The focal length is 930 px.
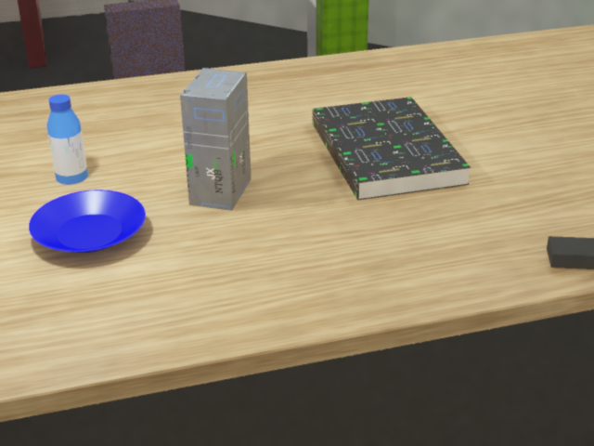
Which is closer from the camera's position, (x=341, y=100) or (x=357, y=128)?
(x=357, y=128)

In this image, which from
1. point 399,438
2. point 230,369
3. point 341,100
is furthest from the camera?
point 399,438

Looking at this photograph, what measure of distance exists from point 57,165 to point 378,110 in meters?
0.511

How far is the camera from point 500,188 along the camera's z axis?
1.336m

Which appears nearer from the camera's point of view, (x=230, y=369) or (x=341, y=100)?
(x=230, y=369)

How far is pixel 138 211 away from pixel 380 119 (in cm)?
43.0

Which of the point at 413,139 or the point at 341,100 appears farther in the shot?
the point at 341,100

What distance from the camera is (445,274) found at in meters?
1.158

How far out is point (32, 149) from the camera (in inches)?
57.07

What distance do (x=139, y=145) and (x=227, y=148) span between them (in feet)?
0.888

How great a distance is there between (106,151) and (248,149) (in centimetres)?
25.3

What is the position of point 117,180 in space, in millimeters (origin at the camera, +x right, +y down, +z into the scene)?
(-265, -62, 1364)

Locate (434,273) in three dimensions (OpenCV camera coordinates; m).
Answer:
(0.173, 0.063, 1.160)

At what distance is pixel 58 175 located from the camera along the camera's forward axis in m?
1.352

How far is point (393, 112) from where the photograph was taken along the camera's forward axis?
1481mm

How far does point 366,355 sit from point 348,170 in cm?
89.9

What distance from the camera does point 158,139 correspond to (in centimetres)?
147.2

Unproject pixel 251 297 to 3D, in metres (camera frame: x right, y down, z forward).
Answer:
(-0.056, 0.091, 1.121)

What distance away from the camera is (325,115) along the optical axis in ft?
4.839

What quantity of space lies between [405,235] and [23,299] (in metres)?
0.494

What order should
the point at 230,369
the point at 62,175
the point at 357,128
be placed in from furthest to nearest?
1. the point at 357,128
2. the point at 62,175
3. the point at 230,369

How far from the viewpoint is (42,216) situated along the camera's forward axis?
4.095 feet

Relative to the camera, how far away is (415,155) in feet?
4.463
